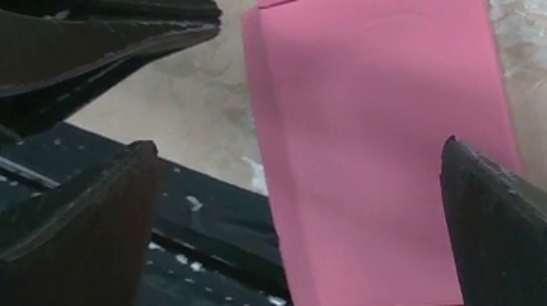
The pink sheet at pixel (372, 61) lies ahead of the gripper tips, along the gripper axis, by 5.8 centimeters.
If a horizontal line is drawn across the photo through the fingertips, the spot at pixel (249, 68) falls above it.
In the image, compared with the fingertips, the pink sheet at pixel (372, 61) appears higher.
